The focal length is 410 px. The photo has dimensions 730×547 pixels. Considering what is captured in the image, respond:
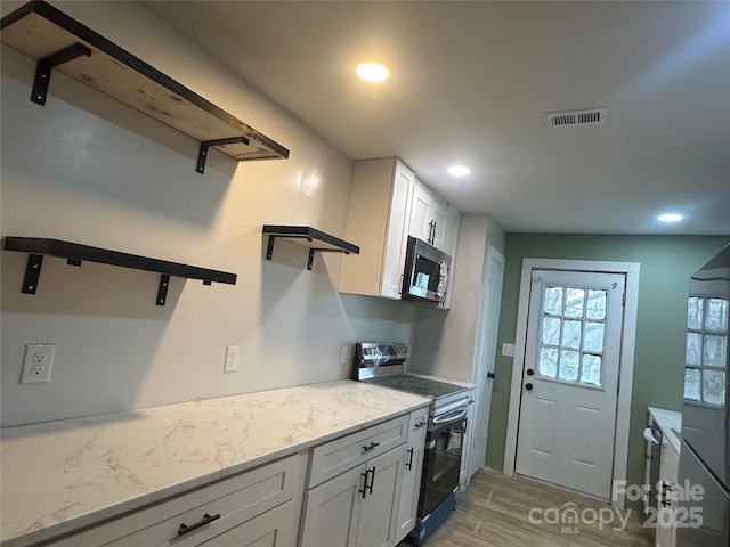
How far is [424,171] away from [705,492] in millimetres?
2108

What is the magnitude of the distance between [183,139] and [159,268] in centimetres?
61

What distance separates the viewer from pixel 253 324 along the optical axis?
80.0 inches

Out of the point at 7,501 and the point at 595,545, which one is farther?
the point at 595,545

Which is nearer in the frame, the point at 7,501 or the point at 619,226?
the point at 7,501

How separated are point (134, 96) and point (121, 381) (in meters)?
0.99

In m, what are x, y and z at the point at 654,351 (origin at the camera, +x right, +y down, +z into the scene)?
(2.51, 0.68, 3.57)

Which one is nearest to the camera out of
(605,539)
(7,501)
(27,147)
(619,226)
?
(7,501)

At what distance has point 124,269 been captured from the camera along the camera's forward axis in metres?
1.48

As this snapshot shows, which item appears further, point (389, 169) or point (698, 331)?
point (389, 169)

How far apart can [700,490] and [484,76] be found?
5.48 ft

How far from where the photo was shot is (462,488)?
11.3 ft

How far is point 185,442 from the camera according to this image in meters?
1.31

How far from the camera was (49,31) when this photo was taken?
1.07 m

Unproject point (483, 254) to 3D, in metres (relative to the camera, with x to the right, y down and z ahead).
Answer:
(1.03, -0.16, 3.58)

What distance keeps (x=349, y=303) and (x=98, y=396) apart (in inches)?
62.9

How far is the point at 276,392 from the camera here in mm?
2111

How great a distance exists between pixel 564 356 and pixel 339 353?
2398 millimetres

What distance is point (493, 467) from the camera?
4.03 meters

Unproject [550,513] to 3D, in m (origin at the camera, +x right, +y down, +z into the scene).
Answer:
(1.46, 1.90, 3.24)

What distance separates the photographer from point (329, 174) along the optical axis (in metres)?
2.53

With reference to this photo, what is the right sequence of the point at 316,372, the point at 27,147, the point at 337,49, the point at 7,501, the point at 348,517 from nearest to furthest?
the point at 7,501 → the point at 27,147 → the point at 337,49 → the point at 348,517 → the point at 316,372

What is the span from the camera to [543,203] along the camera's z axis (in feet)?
10.2
